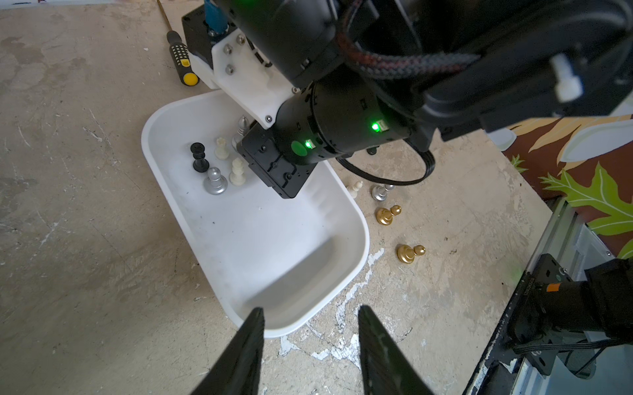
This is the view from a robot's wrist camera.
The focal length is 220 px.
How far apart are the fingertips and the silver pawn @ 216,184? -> about 8.6 inches
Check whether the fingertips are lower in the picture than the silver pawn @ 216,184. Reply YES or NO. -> YES
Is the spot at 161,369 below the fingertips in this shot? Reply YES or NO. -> YES
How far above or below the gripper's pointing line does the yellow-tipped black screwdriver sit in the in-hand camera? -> up: 4.5 inches
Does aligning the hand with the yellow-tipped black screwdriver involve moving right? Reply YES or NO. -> NO
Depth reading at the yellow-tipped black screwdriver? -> about 12.2 inches
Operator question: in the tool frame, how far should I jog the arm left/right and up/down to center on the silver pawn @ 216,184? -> left: 4.6 inches, then down: 0.9 inches
